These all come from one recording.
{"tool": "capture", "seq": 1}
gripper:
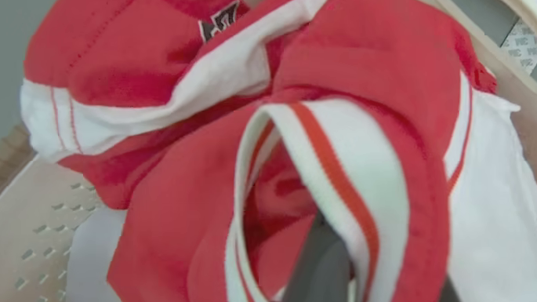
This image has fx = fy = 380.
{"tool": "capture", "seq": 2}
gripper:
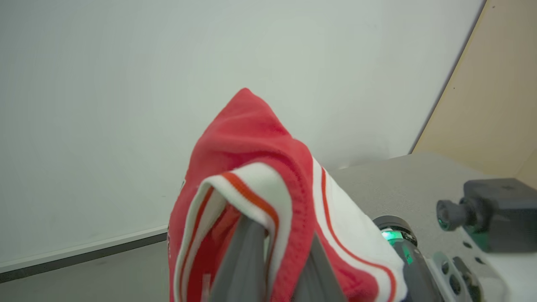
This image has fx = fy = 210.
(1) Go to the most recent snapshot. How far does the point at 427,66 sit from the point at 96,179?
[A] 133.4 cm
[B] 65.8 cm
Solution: [A] 133.4 cm
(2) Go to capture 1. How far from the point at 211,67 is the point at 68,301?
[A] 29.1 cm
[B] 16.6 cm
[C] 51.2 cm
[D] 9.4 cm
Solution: [B] 16.6 cm
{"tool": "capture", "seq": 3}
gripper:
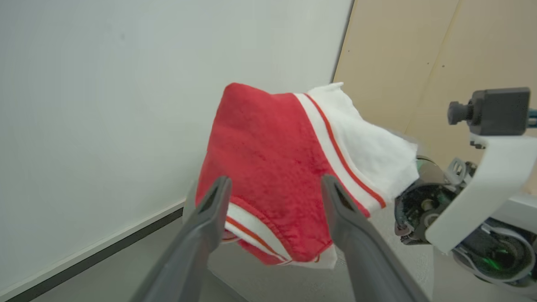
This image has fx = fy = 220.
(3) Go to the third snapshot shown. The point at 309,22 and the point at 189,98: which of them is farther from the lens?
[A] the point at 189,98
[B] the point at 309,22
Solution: [B] the point at 309,22
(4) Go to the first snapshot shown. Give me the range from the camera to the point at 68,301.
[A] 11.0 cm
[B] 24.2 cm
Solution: [B] 24.2 cm
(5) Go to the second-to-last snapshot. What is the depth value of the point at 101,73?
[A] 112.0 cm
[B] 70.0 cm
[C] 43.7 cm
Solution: [C] 43.7 cm
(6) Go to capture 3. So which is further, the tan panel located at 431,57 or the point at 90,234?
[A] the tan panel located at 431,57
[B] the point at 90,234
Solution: [A] the tan panel located at 431,57
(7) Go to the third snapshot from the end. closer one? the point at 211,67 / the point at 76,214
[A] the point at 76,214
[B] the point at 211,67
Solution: [B] the point at 211,67
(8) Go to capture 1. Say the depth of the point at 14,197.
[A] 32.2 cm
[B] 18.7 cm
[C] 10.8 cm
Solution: [B] 18.7 cm
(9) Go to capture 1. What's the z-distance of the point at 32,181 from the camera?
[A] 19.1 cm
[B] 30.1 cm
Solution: [A] 19.1 cm
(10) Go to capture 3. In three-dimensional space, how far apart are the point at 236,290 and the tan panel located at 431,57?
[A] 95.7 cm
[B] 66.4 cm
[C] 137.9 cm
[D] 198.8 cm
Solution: [C] 137.9 cm
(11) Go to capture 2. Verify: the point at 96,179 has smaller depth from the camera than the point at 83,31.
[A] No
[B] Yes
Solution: [A] No
